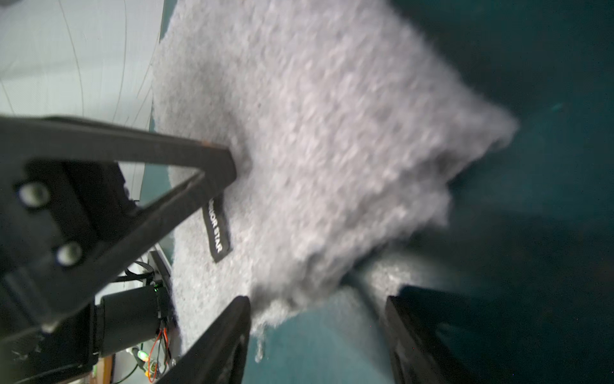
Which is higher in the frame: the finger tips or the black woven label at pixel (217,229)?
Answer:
the black woven label at pixel (217,229)
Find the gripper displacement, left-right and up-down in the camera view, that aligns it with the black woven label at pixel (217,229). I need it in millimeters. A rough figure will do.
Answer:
60mm to the left / 10mm up
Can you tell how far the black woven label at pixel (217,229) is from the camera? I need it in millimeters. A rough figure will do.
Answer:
130mm
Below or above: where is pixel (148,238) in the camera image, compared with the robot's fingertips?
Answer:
above
